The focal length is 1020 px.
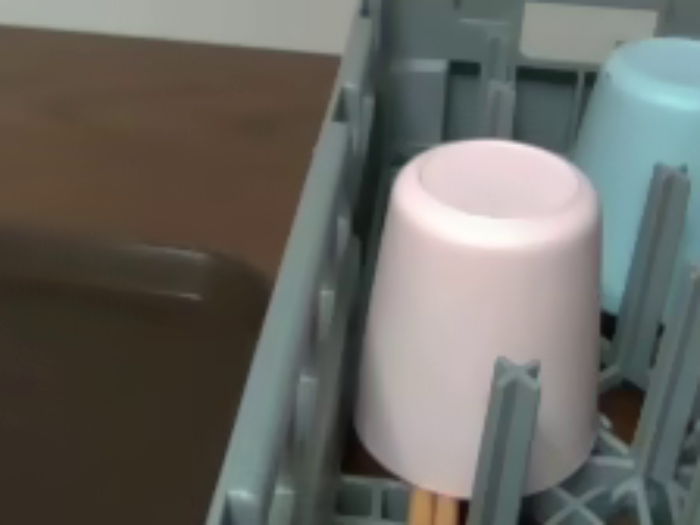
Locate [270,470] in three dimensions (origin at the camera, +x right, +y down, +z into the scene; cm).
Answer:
(-1.6, 4.1, 20.2)

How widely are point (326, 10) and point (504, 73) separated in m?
0.17

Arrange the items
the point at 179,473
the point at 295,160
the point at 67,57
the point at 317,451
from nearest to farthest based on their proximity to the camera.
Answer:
the point at 317,451 < the point at 179,473 < the point at 295,160 < the point at 67,57

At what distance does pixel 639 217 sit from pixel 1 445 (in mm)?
228

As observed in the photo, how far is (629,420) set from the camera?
36.1cm

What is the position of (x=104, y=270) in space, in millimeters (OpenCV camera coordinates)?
(-101, 3, 416)

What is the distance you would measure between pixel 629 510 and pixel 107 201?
275 mm

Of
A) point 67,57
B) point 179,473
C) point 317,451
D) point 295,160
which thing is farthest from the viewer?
point 67,57

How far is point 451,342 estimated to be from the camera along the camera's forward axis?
27.5 cm

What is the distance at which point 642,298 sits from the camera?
35.6cm

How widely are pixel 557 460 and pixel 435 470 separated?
0.04m

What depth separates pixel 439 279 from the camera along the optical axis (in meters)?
0.27

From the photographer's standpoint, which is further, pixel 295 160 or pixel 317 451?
pixel 295 160

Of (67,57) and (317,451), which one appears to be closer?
(317,451)

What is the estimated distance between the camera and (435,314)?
10.80 inches

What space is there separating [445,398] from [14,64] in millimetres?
415

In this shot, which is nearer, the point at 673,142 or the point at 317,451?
the point at 317,451

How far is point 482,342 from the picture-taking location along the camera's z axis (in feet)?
0.89

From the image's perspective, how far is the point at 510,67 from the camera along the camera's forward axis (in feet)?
1.55

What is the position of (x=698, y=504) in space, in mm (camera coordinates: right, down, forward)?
(86, 60, 256)

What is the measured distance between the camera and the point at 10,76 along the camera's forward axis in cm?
57.7

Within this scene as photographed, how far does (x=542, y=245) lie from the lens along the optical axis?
10.27 inches

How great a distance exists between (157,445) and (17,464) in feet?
0.15
